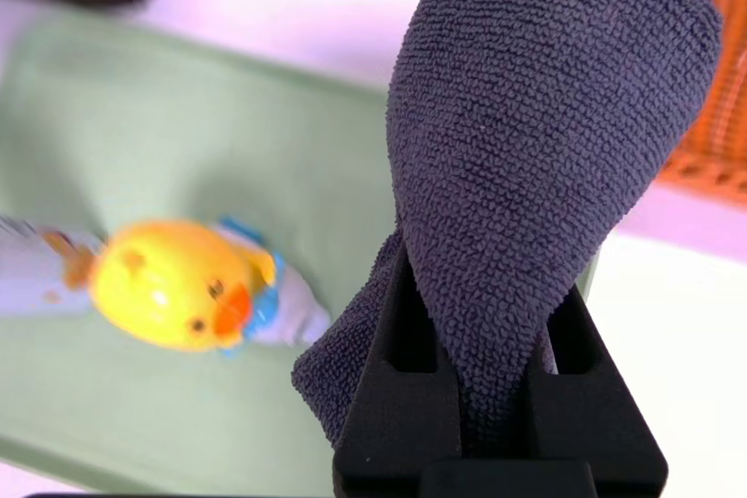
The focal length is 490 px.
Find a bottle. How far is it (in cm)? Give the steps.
Position in the image: (14, 262)
Opposite edges: (21, 220), (21, 314)
Apparent size = 314 - 220 = 94 px
Real size ≈ 4.7 cm
Distance = focal length × real size / apparent size = 490 × 4.7 / 94 = 24.5 cm
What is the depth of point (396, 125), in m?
0.093
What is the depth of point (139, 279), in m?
0.179
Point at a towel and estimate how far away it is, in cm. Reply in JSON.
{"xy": [560, 54], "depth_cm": 7.2}
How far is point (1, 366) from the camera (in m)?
0.296
